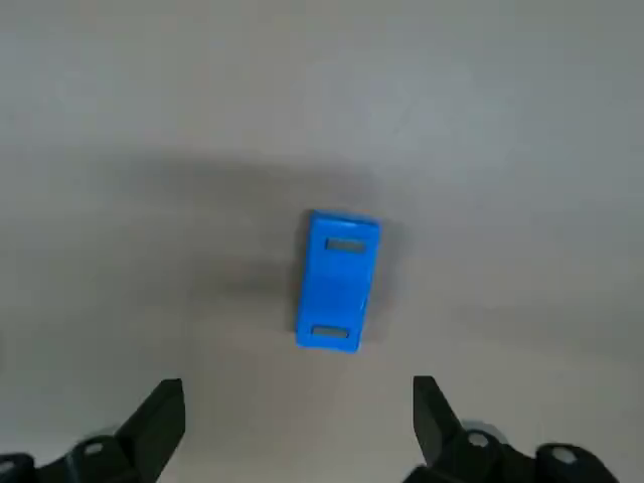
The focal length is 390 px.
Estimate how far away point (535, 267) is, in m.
0.323
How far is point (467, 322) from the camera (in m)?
0.336
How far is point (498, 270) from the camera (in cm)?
32.4
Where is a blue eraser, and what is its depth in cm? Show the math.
Pixel: (343, 240)
Opposite edges: (303, 277), (370, 286)
Size in the image = sqrt((370 - 303)^2 + (286 - 277)^2) = 68 px
Actual size: about 5.2 cm
Distance = focal length * actual size / size in the image = 390 * 5.2 / 68 = 29.8 cm
